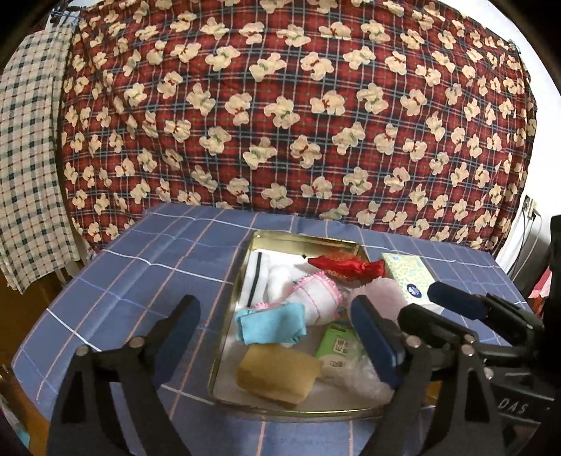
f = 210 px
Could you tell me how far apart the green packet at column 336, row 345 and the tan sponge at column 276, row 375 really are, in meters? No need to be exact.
Looks like 0.09 m.
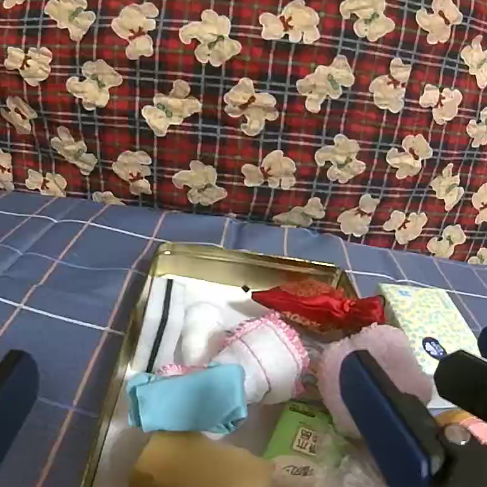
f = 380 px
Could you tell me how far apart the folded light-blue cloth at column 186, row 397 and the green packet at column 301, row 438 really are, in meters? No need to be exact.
Looks like 0.09 m.
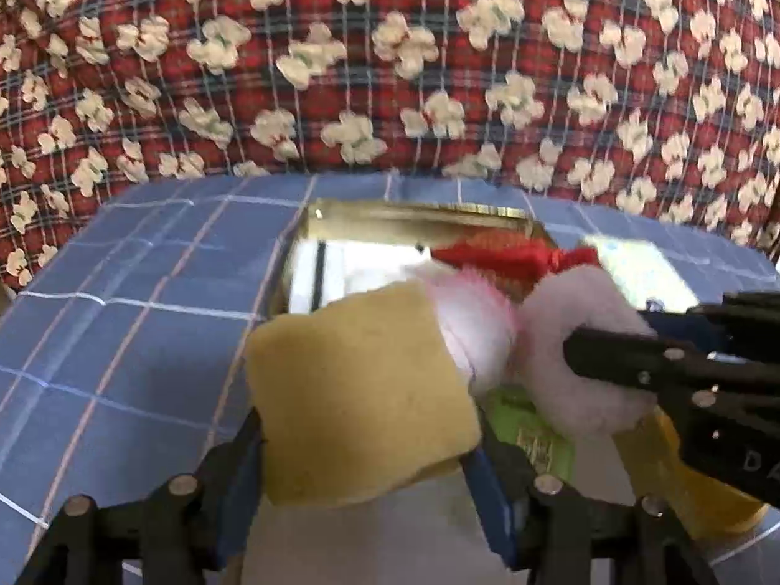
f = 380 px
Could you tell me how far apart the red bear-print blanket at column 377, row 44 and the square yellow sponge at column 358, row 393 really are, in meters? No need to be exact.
Looks like 0.39 m.
